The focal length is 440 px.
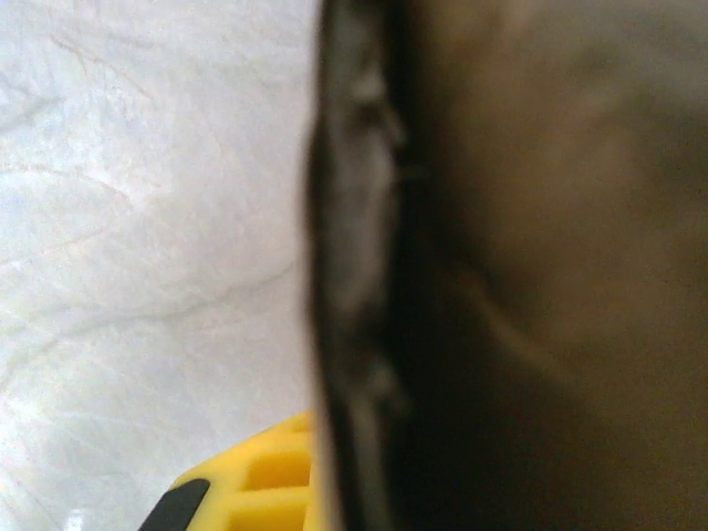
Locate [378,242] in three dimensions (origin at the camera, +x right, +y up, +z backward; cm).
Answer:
(1.7, 1.3, -23.6)

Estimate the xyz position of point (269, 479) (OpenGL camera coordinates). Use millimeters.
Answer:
(-13, -36, -72)

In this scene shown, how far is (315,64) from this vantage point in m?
0.252

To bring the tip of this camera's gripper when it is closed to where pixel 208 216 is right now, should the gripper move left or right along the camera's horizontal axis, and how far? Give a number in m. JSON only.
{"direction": "left", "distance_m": 0.077}

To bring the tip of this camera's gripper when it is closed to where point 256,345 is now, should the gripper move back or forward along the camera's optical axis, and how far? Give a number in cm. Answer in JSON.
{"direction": "forward", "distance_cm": 15.7}

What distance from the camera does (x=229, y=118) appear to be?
0.787ft

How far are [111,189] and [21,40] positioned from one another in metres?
0.080

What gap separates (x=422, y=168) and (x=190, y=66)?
0.138 metres

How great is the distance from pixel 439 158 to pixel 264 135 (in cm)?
10.0

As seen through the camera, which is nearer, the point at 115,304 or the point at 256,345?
the point at 115,304

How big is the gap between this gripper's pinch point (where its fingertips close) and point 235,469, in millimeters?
32

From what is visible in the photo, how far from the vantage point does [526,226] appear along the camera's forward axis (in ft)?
0.761

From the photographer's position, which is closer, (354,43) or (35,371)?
(35,371)

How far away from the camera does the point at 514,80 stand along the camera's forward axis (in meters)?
0.249

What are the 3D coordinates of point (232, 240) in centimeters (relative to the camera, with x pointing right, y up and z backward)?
(-6.4, 1.5, -24.3)

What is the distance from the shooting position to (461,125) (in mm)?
249

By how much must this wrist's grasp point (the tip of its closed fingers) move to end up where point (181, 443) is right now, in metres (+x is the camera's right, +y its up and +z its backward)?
(-0.093, -0.063, -0.147)

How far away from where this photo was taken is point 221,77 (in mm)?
238

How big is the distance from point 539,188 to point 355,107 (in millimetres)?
112

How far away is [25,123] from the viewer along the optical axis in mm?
211

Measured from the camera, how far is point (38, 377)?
0.217 m

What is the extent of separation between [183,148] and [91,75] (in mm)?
56

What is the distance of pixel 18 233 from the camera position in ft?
0.696

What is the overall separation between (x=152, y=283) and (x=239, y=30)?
148 millimetres
